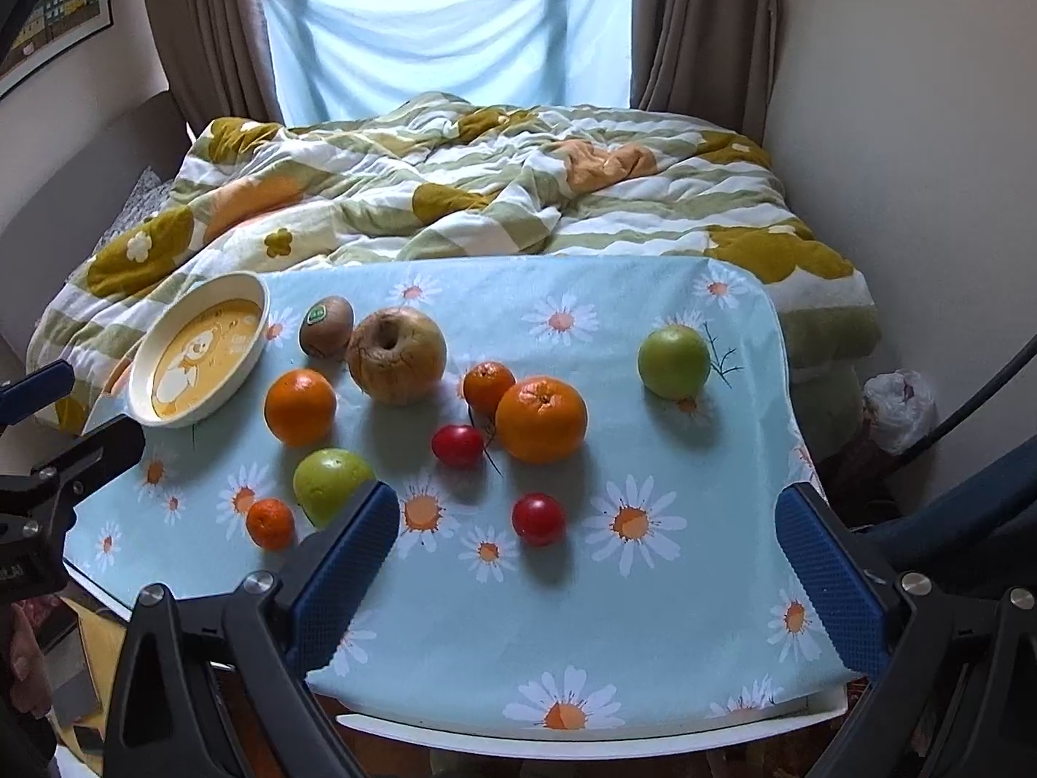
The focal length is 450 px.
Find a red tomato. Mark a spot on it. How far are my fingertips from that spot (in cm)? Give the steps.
Where the fingertips would meet: at (587, 484), depth ≈ 12.9 cm
Red tomato: at (540, 518), depth ≈ 24.5 cm
Forward = object depth - fingertip depth = 24.5 - 12.9 = 11.6 cm
Right of the fingertips ≈ -2.6 cm
Down from the fingertips ≈ 5.4 cm
Total distance = √(forward² + right² + down²) = √(11.6² + (-2.6)² + 5.4²) = 13.1 cm
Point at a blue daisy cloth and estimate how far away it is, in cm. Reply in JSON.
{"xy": [670, 614], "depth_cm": 22.9}
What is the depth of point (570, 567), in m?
0.25
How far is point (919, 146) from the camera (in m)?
0.57
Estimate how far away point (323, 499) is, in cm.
22.3
